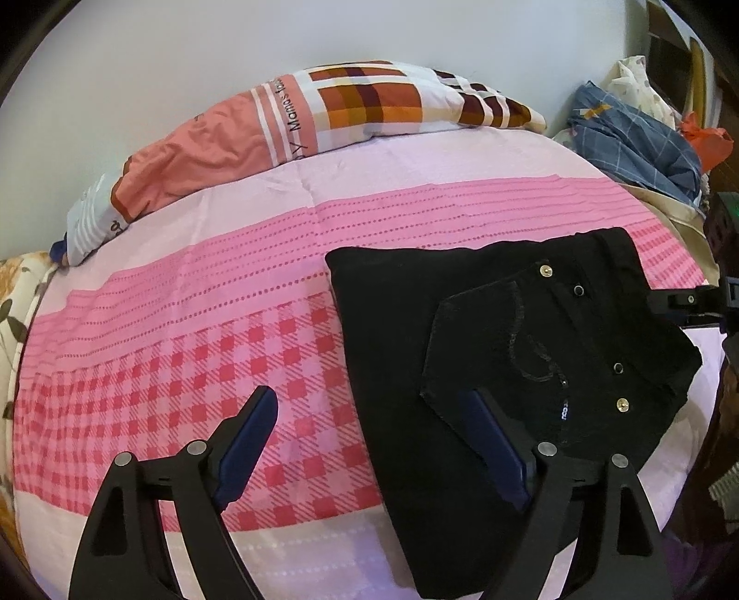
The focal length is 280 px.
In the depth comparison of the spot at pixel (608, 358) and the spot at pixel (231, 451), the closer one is the spot at pixel (231, 451).
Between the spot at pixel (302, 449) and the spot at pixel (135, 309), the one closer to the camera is the spot at pixel (302, 449).
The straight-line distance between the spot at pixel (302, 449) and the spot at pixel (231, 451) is 88 millimeters.
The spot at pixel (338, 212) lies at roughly 284 millimeters from the camera.
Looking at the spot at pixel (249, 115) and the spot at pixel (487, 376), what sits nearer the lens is the spot at pixel (487, 376).
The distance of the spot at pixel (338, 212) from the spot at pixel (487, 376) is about 222 millimeters.
